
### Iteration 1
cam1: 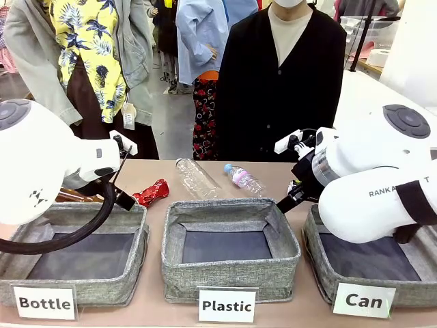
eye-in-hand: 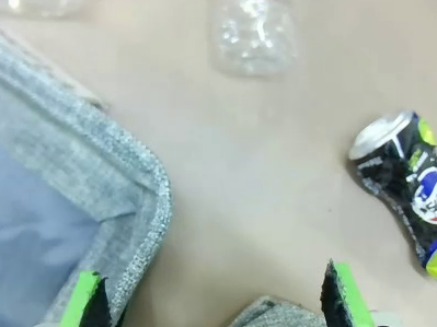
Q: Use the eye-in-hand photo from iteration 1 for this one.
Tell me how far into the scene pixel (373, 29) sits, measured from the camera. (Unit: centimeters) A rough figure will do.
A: 31 cm.

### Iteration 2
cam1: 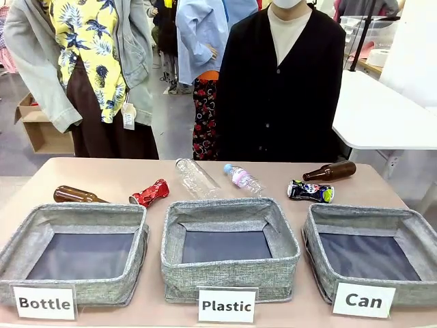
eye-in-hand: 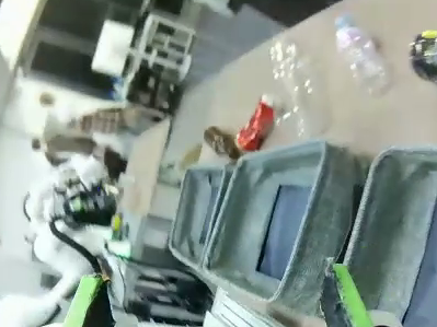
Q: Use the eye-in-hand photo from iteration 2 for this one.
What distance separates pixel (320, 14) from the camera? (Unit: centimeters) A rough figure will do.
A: 76 cm.
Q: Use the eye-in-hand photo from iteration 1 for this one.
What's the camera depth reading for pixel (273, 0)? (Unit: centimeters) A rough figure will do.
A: 26 cm.

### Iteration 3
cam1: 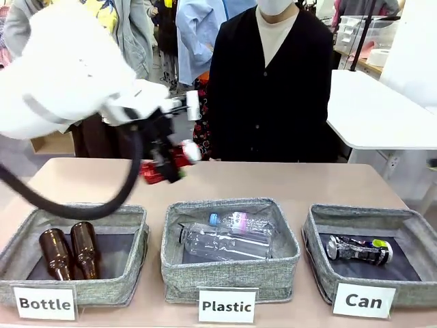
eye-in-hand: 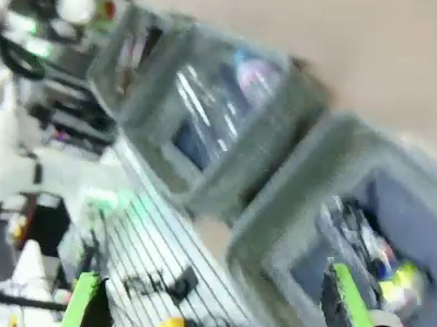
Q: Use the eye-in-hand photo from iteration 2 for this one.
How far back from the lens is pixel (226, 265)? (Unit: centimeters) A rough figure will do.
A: 71 cm.
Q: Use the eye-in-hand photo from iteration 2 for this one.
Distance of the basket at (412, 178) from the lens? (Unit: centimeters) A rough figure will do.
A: 41 cm.
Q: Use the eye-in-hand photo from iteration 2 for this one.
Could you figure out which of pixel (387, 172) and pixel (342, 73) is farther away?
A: Pixel (342, 73).
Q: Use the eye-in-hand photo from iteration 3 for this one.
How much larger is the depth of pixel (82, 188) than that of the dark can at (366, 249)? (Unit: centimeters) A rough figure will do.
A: 65 cm.
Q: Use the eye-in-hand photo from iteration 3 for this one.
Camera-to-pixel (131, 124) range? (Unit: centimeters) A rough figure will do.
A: 67 cm.
